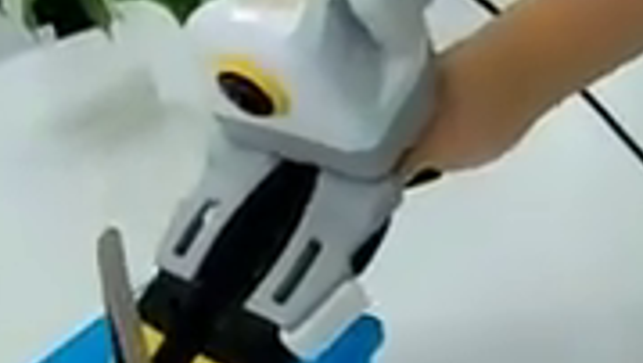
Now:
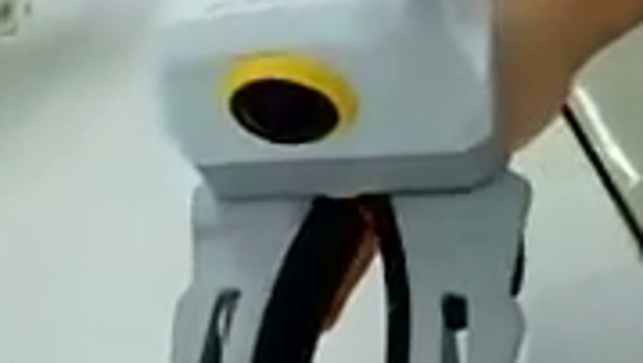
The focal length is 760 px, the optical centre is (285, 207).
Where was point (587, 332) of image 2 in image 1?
out of view
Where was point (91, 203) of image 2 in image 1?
hidden
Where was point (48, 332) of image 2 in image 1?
hidden
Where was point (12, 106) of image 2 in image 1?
hidden
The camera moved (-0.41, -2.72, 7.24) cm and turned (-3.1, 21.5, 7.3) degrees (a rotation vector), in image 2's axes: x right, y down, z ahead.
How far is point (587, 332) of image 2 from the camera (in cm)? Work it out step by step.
In image 1: out of view, so can't triangulate
Depth by eye ≈ 32.5 cm
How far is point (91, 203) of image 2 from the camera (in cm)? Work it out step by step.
In image 1: hidden, so can't triangulate
Depth by eye ≈ 46.0 cm
